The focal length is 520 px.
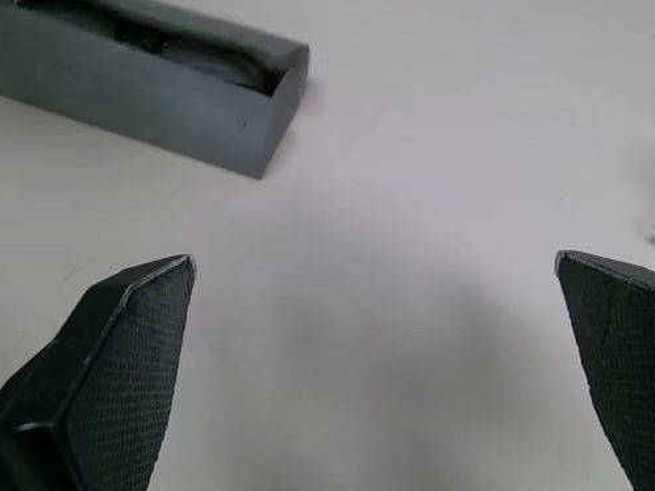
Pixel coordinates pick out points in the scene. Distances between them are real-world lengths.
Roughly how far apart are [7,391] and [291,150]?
0.612 ft

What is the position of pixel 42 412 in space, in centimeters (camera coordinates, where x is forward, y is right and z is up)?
(5.7, -3.1, -1.8)

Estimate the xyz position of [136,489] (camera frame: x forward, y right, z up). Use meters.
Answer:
(0.072, -0.027, -0.034)

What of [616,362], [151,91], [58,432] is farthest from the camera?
[151,91]

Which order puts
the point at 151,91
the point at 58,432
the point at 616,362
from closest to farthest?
1. the point at 58,432
2. the point at 616,362
3. the point at 151,91

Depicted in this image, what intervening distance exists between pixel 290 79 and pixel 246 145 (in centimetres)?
3.9

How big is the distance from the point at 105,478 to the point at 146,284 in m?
0.028

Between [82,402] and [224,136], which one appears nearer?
[82,402]

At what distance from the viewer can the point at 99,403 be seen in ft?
0.206

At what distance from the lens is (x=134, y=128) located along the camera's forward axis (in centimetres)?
22.0

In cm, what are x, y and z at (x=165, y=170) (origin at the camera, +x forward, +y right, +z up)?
(21.8, -6.8, 3.2)

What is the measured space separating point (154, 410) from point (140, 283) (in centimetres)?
1.9

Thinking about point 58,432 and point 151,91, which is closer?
point 58,432

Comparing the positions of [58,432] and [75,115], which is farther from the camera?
[75,115]

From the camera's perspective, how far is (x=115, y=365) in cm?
6.7

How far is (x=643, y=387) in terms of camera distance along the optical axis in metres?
0.073

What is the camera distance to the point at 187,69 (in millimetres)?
203

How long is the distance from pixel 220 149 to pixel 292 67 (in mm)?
58

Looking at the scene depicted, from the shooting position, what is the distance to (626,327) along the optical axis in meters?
0.078

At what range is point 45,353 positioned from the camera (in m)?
0.064

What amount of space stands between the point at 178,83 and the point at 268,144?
4.3 cm

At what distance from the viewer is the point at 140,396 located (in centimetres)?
7.4

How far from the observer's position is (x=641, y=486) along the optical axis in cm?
7.4
